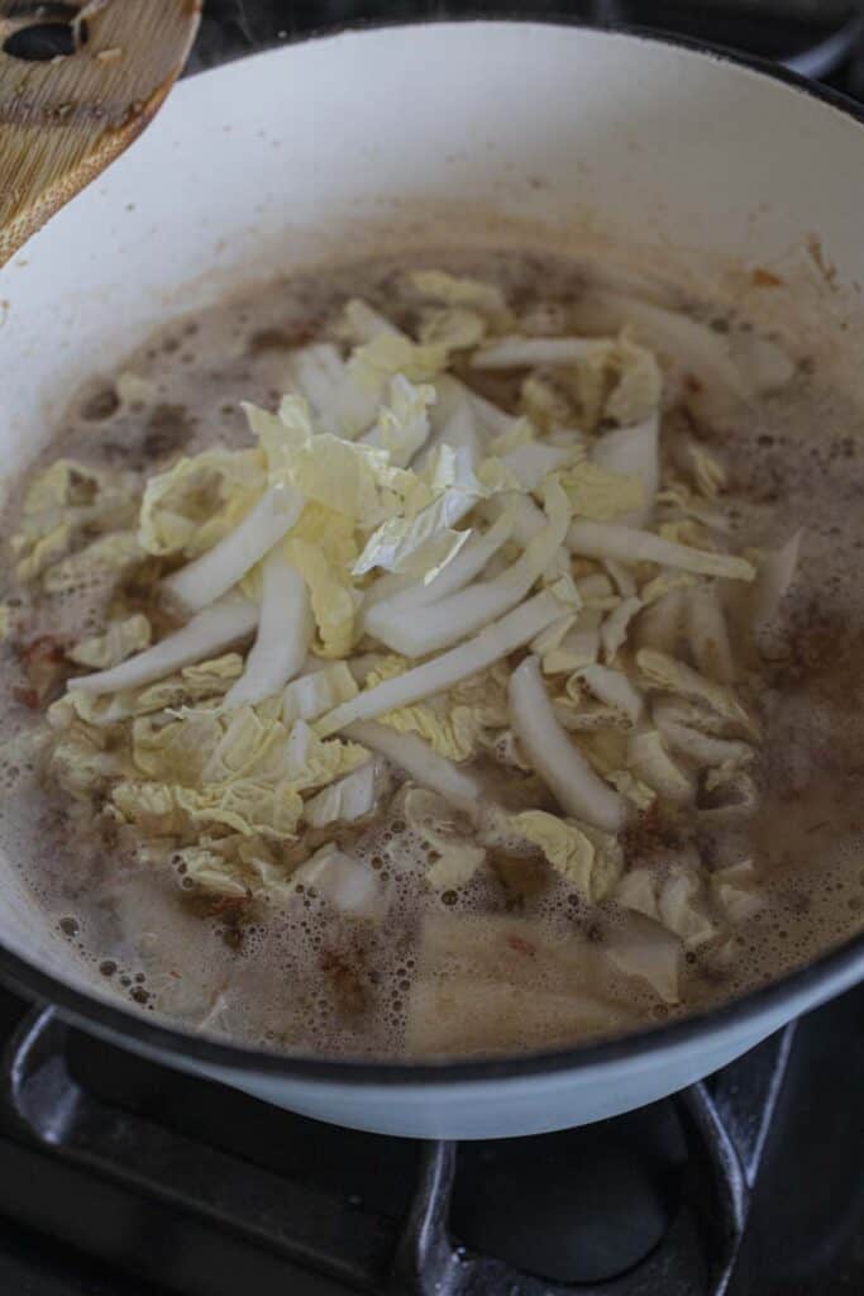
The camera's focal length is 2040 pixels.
Camera distance of the sliced napa cabbage seen at 450,662?
[A] 56.4 centimeters [B] 31.4 centimeters
Answer: A
How long is the sliced napa cabbage seen at 450,662, measured along its longest visible side?
[A] 11.5 centimeters [B] 7.8 centimeters [C] 17.0 centimeters
Answer: B
